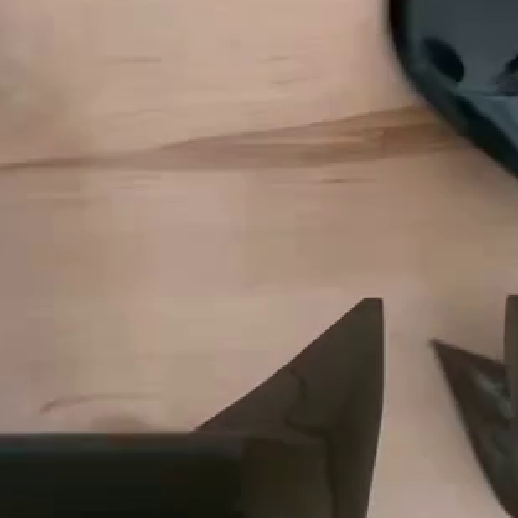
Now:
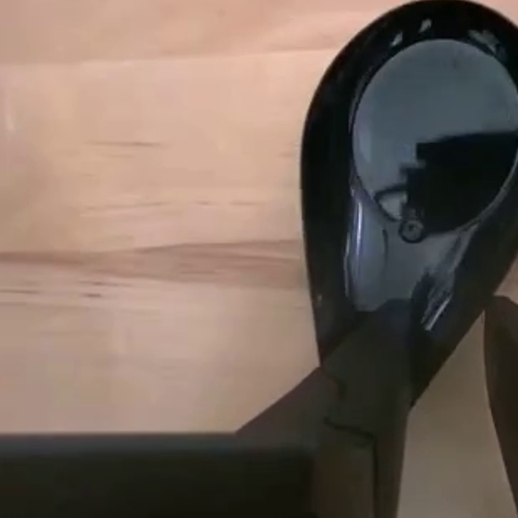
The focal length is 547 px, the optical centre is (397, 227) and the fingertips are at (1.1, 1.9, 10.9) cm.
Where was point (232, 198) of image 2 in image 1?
[233, 98]
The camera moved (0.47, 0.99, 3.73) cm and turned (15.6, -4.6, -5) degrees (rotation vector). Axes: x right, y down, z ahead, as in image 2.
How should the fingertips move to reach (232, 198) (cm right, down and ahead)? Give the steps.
Match in image 1: (233, 98)
Lens distortion: small
Without the rotation = (233, 98) rotated by (-15.6, 4.6, 5) degrees = (289, 239)
Shift in x = 289 - 232 = 57 px
Pixels from centre = 289 - 397 = -108 px
Depth = (focal length × move right - pixels from centre × move ahead) / shift = (547 × 0.47 - (-108) × 3.73) / 57 = (257.09 - (-402.84)) / 57 = 659.93 / 57 = 11.6 cm
Right of the camera = (x - centre x) × depth / focal length = (232 - 397) × 11.6 / 547 = -3.5 cm
Down from the camera = (y - centre y) × depth / focal length = (198 - 227) × 11.6 / 547 = -0.6 cm
Offset = (right, down, depth) - fingertips = (-3.5, -0.6, 11.6) - (1.1, 1.9, 10.9) = (-4.6, -2.5, 0.7) cm
Between the fingers? no
